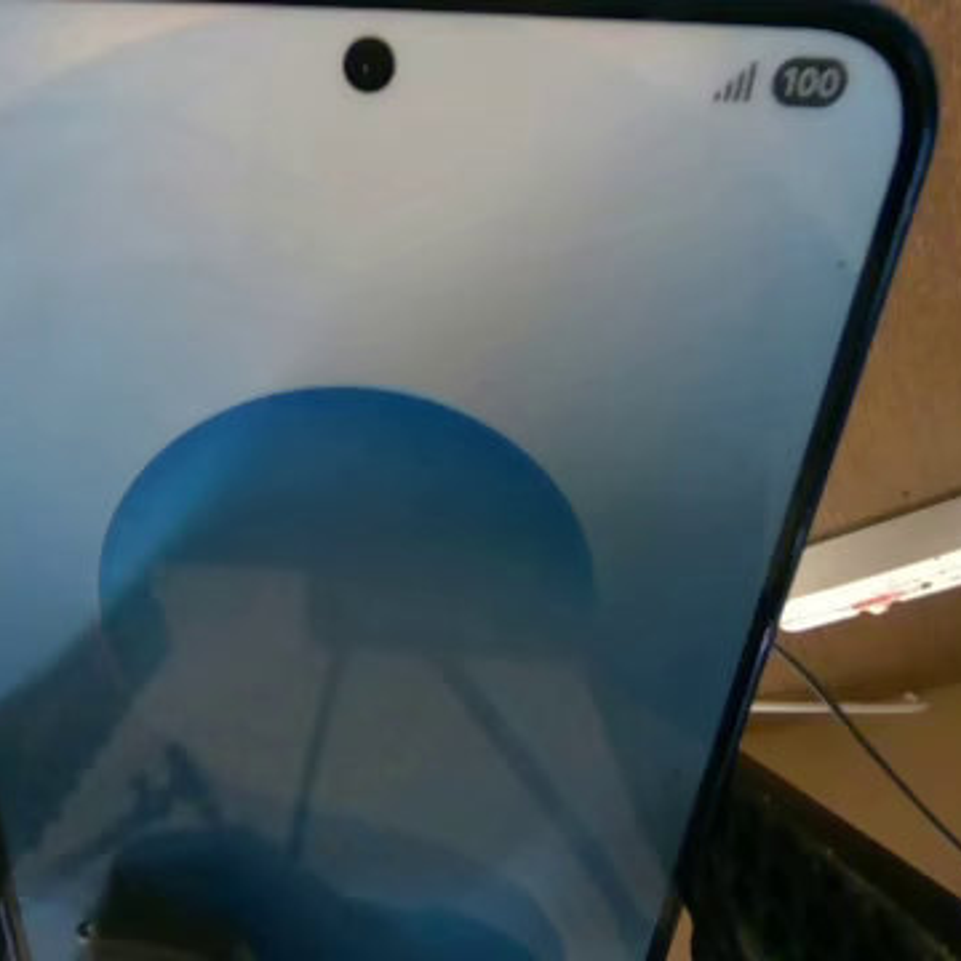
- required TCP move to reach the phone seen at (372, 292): Right 0.2 centimeters, up 5.6 centimeters, back 0.5 centimeters.
